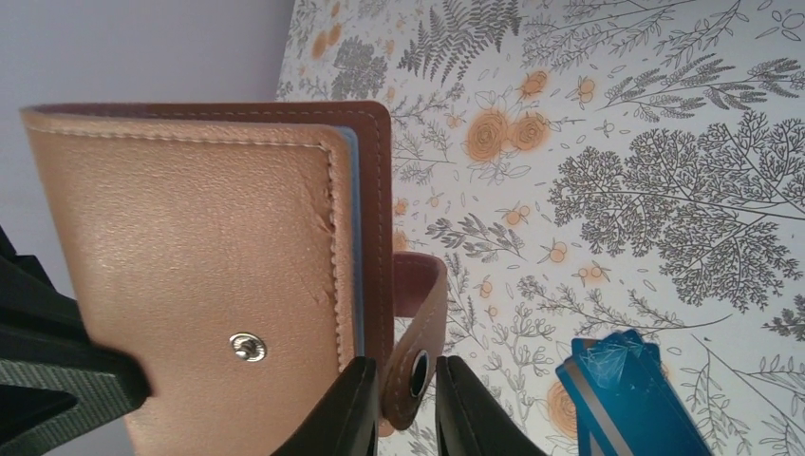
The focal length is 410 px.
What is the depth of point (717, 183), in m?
0.23
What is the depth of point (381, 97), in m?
0.47
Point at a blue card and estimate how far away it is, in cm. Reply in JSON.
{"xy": [622, 399], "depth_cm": 24.9}
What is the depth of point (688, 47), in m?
0.24
